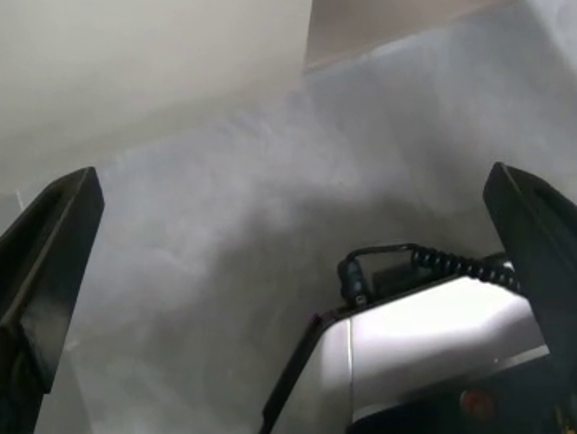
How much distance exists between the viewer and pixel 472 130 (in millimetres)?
755

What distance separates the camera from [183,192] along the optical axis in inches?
29.53

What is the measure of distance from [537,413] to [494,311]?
0.337 feet

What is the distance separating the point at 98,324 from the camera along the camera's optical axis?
741 millimetres

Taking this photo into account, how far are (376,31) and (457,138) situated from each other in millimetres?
218

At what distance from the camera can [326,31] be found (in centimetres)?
62.1

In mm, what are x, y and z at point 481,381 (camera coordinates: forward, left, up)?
(521, -187, -160)

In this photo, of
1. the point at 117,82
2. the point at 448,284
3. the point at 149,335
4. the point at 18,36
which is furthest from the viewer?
the point at 149,335

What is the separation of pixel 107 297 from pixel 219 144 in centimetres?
27.4

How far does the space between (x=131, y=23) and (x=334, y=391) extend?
38.3 cm

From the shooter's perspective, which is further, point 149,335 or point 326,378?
point 149,335

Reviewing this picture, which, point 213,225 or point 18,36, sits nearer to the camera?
point 18,36

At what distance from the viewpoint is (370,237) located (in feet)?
2.469

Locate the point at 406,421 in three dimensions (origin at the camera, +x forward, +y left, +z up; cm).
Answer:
(51.5, -11.4, -19.8)

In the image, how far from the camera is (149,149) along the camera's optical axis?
749mm

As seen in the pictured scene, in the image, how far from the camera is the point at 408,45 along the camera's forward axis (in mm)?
755

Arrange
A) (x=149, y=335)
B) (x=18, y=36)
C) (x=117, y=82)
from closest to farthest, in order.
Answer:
(x=18, y=36) < (x=117, y=82) < (x=149, y=335)

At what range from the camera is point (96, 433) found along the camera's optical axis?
740mm

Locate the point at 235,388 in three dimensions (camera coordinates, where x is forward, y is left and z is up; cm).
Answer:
(74.6, 7.7, -24.5)

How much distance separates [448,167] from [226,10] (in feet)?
1.620

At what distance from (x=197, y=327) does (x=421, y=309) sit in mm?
355

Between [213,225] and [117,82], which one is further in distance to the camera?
[213,225]

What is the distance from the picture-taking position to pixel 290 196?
75.2 cm
